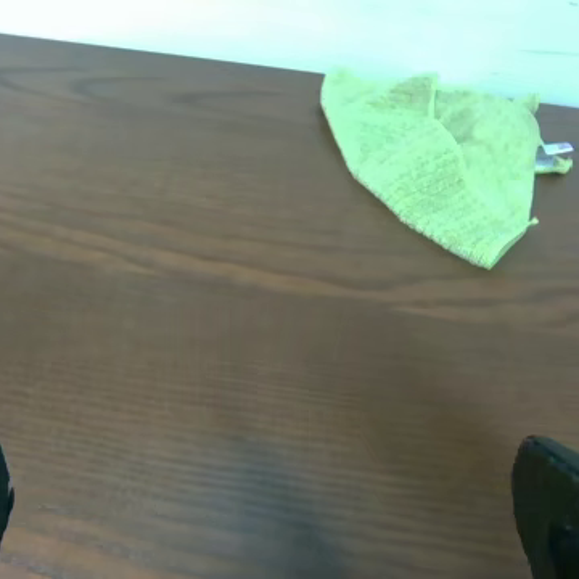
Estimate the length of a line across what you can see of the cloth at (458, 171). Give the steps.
Actual size ≈ 14.9 cm
Endpoints: (345, 162), (532, 177)
Size in pixels = √((532 - 345)² + (177 - 162)²) = 188 px
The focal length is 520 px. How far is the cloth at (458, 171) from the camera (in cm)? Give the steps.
Distance = focal length · actual size / size in pixels = 520 · 14.9 / 188 = 41.2 cm
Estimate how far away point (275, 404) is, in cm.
26.9
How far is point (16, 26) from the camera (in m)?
0.607
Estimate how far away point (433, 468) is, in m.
0.250
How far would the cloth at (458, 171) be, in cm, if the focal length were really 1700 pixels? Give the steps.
Distance = focal length · actual size / size in pixels = 1700 · 14.9 / 188 = 134.7 cm
